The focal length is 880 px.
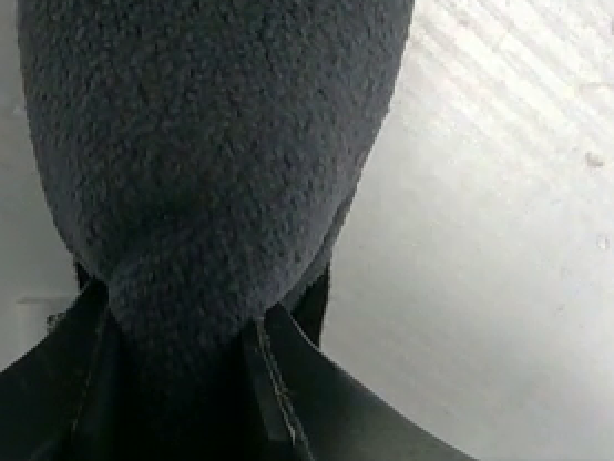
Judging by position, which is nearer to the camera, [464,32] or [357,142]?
[357,142]

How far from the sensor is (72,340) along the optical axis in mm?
107

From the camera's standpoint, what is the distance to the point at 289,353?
106 millimetres

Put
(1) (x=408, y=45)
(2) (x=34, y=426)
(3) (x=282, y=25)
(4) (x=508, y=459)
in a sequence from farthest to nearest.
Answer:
1. (1) (x=408, y=45)
2. (3) (x=282, y=25)
3. (2) (x=34, y=426)
4. (4) (x=508, y=459)

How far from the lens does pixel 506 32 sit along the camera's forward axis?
154 millimetres

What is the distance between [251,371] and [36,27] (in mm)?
54

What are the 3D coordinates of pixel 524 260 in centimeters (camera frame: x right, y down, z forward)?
(3.9, 0.5, 16.6)

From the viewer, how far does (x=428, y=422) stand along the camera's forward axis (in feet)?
0.563

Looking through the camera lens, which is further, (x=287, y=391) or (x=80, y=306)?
(x=80, y=306)

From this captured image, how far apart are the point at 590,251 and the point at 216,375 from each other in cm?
8.5

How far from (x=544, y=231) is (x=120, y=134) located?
0.087m

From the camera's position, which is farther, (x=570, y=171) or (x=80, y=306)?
(x=570, y=171)

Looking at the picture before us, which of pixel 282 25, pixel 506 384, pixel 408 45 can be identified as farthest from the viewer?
pixel 506 384

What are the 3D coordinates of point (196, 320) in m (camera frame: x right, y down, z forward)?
(-0.015, 0.012, 0.113)

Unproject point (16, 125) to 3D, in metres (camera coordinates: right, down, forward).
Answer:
(-0.049, -0.018, 0.143)

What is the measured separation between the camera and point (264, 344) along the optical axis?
0.355 ft

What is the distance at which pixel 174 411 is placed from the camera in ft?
0.368

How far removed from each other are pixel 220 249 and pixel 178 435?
25 millimetres

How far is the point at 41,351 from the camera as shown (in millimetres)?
103

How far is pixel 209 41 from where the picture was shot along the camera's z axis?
107 millimetres

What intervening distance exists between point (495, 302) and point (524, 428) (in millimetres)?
27

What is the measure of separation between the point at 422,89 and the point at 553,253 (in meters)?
0.040

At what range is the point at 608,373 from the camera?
6.91 inches
